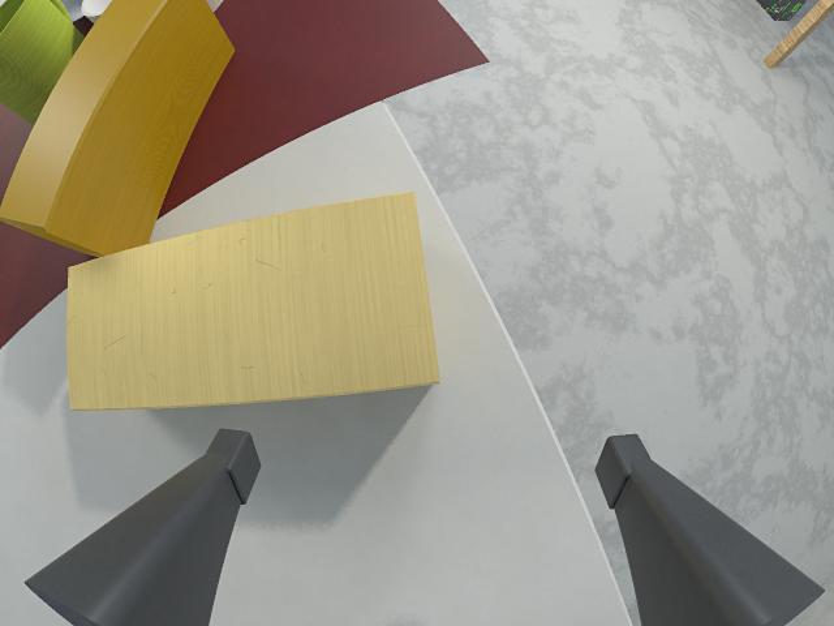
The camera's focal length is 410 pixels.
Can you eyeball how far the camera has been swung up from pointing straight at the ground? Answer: 8°.
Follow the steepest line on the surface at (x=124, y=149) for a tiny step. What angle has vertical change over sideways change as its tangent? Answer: 90°.
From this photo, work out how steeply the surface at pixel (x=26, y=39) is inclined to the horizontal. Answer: 90°.
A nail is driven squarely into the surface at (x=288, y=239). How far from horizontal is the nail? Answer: 90°.
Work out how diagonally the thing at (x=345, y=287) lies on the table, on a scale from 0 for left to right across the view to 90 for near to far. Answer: 7°.
